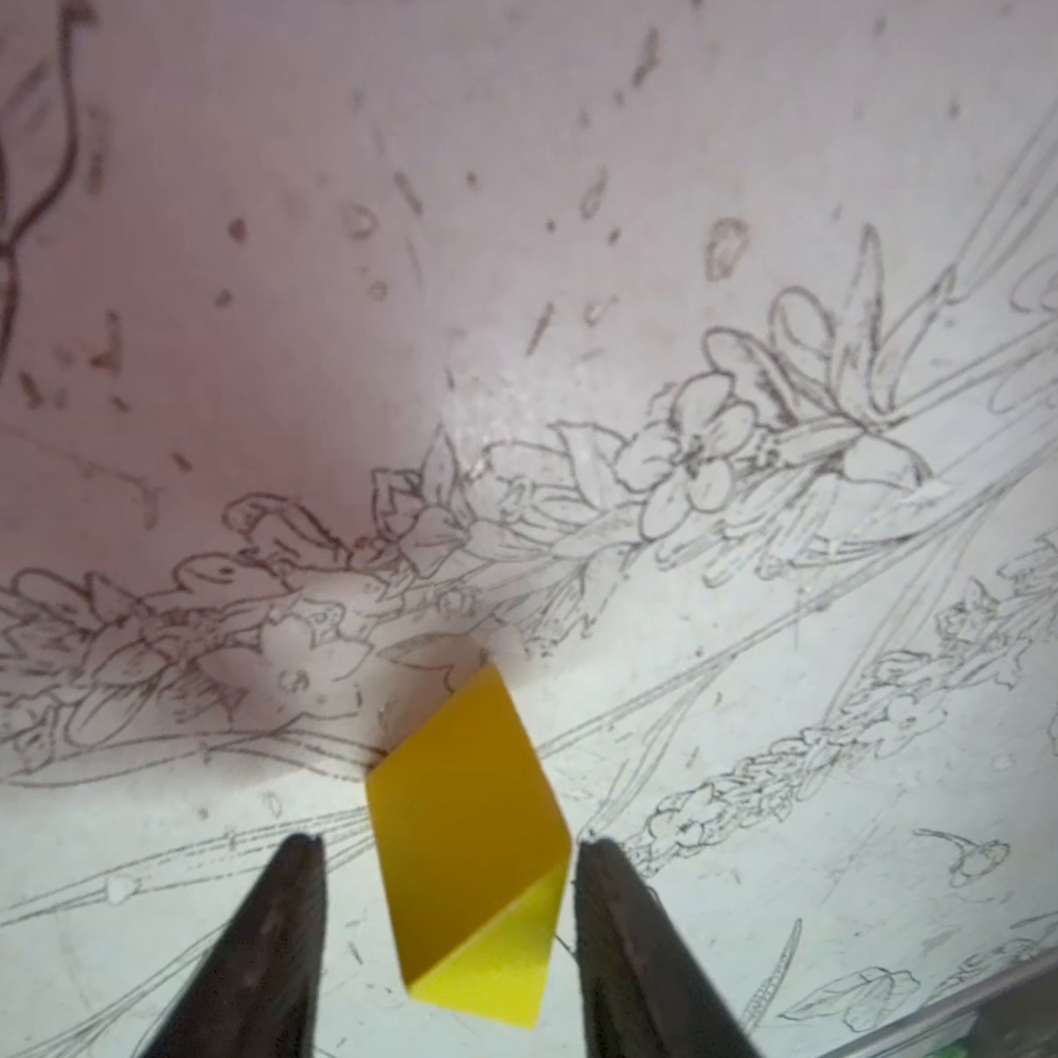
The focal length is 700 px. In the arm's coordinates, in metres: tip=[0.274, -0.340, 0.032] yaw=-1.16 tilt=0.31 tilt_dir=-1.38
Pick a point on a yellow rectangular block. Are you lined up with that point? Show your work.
Yellow rectangular block: pixel (470, 825)
Where the gripper would land: (455, 879)
Offset right in the picture ≈ 0.003 m
Offset up in the picture ≈ 0.007 m
Picture right, in the arm's axes = (cos(yaw), sin(yaw)) = (cos(-1.16), sin(-1.16)) = (0.399, -0.917)
Picture up, in the arm's axes = (-sin(yaw), cos(yaw)) = (0.917, 0.399)
Move = offset right × picture right + offset up × picture up = 0.003 × (0.399, -0.917) + 0.007 × (0.917, 0.399) = (0.008, 0.000) m
Goal = tip + move = (0.274, -0.340) + (0.008, 0.000) = (0.282, -0.340) m
Distance to move = √(0.008² + 0.000²) = 0.008 m
Lined up (within 0.02 m)? 0.008 < 0.02, so yes
